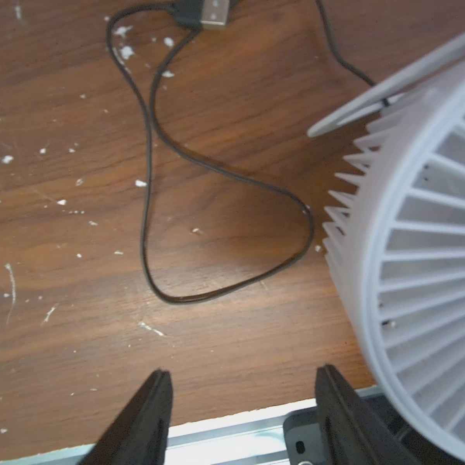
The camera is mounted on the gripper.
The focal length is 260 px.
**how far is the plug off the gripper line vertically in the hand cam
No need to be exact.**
12cm up

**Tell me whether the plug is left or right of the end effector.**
left

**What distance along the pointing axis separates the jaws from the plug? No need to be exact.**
11cm

